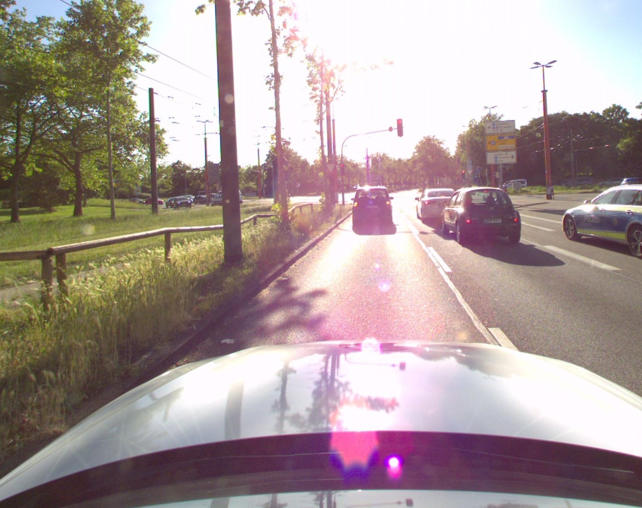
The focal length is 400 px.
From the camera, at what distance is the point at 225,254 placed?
8.65 metres

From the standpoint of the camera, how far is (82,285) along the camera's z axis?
16.3 feet

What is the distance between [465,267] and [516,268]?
92 centimetres

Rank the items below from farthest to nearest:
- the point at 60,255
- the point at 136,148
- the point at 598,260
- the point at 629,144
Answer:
the point at 629,144, the point at 136,148, the point at 598,260, the point at 60,255

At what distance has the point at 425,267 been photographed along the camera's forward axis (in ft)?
25.2

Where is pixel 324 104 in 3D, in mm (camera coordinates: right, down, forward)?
(274, -7844, 20741)

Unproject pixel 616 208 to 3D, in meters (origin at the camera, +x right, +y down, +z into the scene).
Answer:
(6.66, -0.94, 8.33)

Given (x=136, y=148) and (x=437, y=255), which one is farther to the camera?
(x=136, y=148)

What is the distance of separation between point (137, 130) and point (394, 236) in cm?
3217

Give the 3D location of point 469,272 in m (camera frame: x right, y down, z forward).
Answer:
(2.73, 0.33, 7.19)

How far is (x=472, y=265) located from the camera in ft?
25.5

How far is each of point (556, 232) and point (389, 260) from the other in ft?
23.2

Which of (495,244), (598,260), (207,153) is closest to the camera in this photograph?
(598,260)

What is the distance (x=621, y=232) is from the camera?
8.11 meters

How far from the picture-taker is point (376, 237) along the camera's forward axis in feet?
40.7

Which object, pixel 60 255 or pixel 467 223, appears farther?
pixel 467 223

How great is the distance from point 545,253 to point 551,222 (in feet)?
25.1

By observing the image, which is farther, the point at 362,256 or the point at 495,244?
the point at 495,244

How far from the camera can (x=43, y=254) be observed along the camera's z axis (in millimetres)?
5036

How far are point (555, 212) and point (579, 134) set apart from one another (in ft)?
182

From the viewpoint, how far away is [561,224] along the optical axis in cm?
1430

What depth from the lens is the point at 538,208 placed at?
75.7ft

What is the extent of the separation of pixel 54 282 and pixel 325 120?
17401 mm
